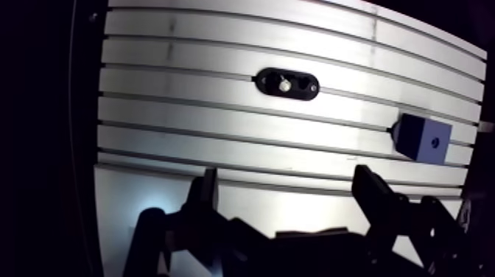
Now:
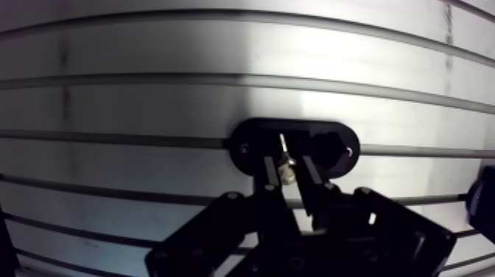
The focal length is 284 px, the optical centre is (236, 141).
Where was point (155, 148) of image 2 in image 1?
[219, 78]
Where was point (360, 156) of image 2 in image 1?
[319, 92]
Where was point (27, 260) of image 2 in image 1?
[105, 156]
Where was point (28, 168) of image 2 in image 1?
[132, 87]
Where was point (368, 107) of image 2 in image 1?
[325, 68]
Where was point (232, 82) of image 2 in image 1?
[259, 50]
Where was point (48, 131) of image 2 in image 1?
[152, 66]
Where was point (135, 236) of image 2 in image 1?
[197, 129]
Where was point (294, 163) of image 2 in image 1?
[287, 81]
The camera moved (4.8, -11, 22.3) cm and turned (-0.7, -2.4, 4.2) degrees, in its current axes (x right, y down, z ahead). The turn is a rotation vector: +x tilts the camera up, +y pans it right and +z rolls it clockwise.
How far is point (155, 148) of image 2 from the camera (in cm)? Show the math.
In image 1: (219, 78)
Lens distortion: small
Without the rotation = (219, 78) rotated by (0.7, 2.4, -4.2) degrees = (226, 75)
Shift in y = 75 - 148 = -73 px
Pixels from centre = 75 - 141 = -66 px
Depth = (focal length * move down - pixels from centre * move ahead) / shift = (284 * (-11) - (-66) * 22.3) / (-73) = (-3124 - (-1471.8)) / (-73) = -1652.2 / (-73) = 22.6 cm
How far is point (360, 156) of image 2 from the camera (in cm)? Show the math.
In image 1: (319, 92)
Lens distortion: too large to triangulate
Estimated depth ~ 22.2 cm
